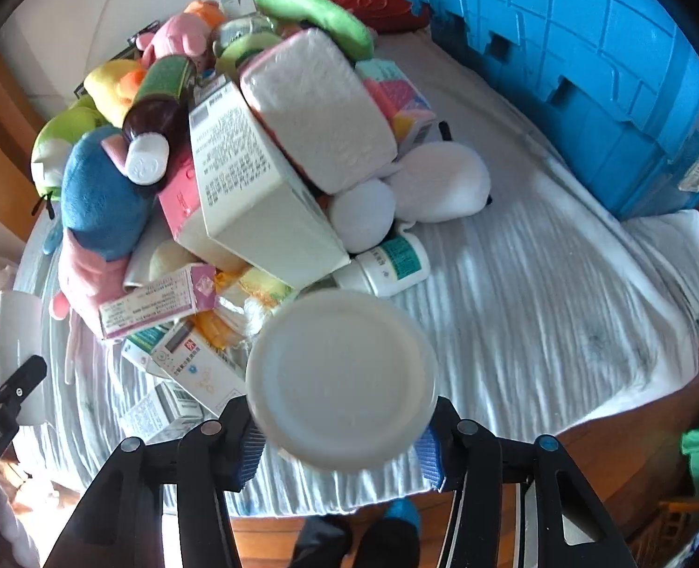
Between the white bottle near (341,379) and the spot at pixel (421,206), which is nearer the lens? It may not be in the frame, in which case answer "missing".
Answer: The white bottle near (341,379).
